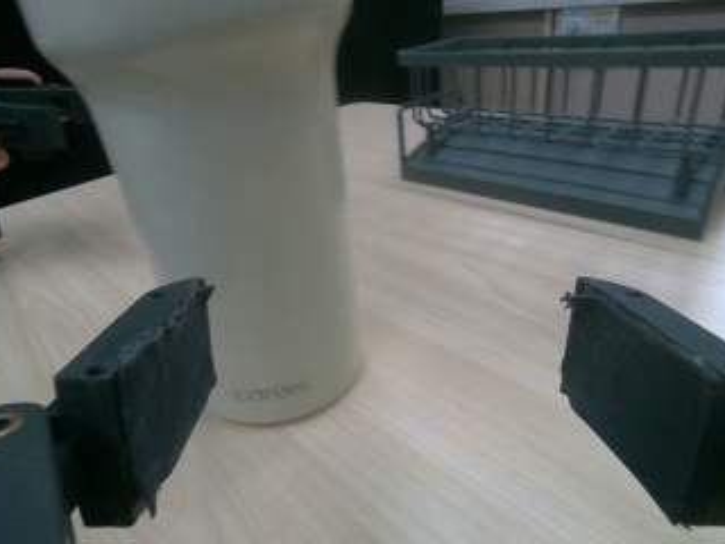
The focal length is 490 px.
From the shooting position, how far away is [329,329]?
190 mm

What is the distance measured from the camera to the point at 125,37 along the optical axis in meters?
0.12

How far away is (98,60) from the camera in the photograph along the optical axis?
0.13 meters

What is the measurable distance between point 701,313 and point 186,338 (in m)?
0.25

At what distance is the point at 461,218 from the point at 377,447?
0.692 ft

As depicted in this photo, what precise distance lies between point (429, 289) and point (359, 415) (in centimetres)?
10.0

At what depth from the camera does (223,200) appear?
0.15 m

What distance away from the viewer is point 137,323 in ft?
0.25

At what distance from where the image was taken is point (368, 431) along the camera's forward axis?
0.631 ft

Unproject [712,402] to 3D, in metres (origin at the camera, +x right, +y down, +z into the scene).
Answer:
(0.045, 0.017, 0.065)

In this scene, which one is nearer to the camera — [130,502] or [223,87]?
[130,502]

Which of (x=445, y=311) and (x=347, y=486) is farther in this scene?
(x=445, y=311)

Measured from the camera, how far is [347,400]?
0.684ft

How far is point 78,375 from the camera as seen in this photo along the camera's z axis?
0.06 metres

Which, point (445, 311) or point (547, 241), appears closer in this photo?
point (445, 311)

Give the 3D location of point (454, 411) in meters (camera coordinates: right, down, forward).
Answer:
(0.037, 0.056, 0.199)

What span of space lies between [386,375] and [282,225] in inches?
3.65

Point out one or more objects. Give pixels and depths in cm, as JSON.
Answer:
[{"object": "tumbler", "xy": [227, 193], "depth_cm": 14.9}, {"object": "basket", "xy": [590, 125], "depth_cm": 37.5}]
